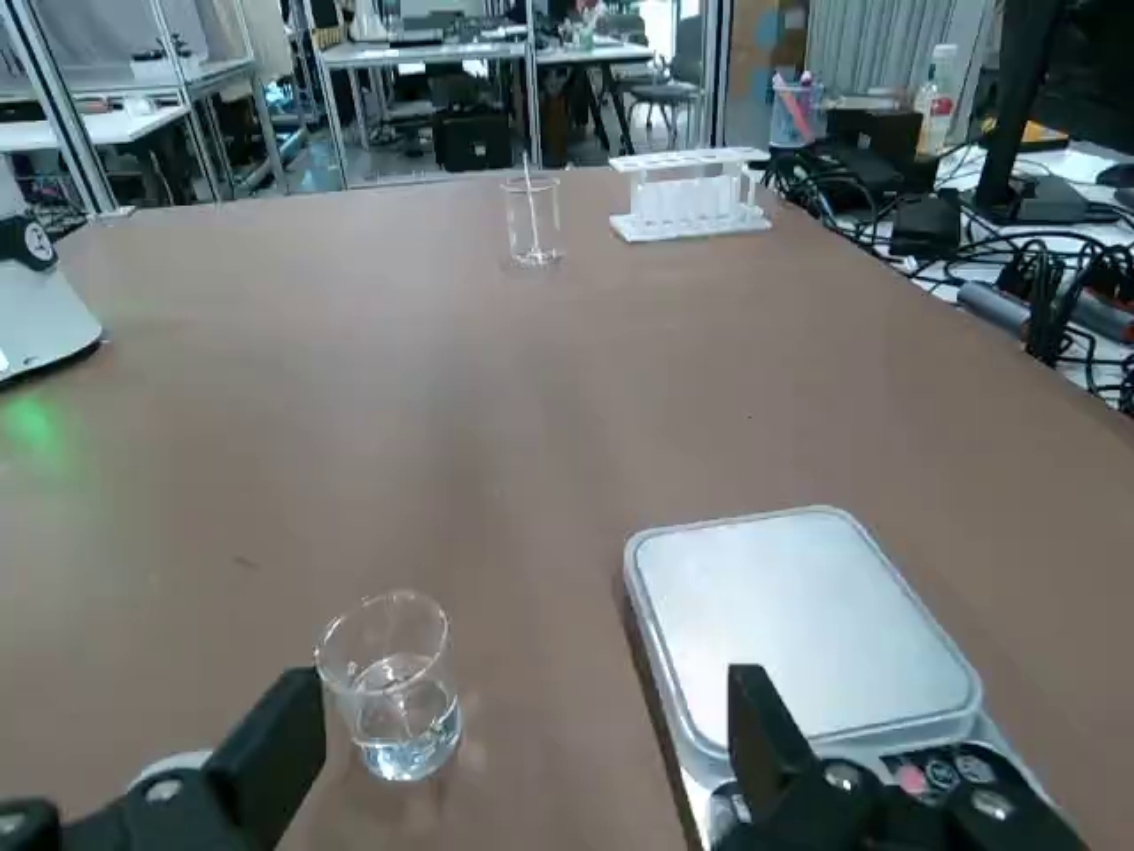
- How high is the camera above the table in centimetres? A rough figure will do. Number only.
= 31
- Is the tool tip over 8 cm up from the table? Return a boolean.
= true
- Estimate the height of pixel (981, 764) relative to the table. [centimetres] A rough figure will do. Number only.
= 2
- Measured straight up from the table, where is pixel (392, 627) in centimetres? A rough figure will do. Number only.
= 5
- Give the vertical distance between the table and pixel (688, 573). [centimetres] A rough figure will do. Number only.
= 4
